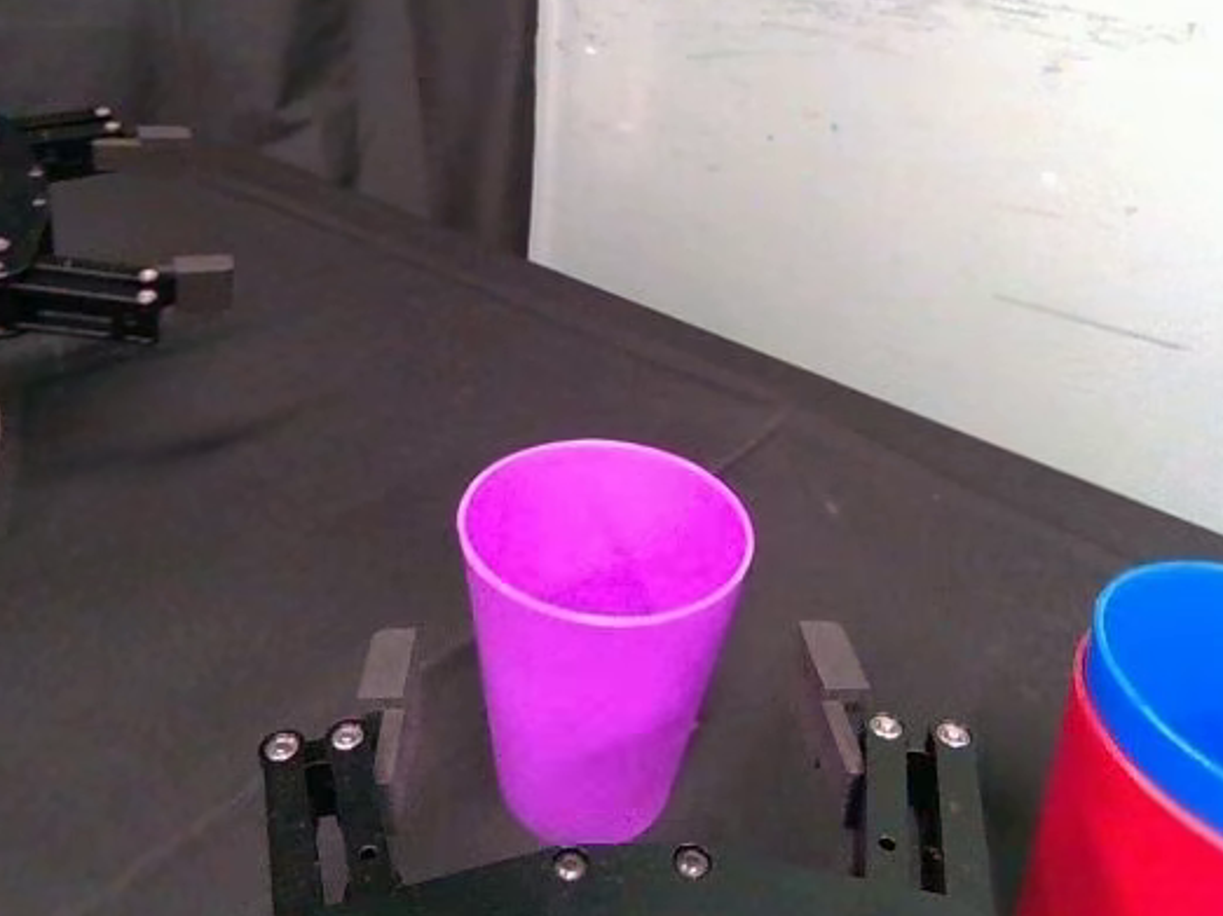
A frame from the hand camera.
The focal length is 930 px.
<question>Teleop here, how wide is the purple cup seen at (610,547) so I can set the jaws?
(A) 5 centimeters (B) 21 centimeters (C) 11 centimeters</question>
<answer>(A)</answer>
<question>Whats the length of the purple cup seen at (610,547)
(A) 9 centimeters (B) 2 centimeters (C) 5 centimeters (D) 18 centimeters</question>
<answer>(A)</answer>
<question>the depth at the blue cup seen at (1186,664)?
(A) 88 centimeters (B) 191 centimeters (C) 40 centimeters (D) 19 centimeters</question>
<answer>(D)</answer>
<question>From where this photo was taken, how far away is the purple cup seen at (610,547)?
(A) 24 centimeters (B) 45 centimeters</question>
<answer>(A)</answer>
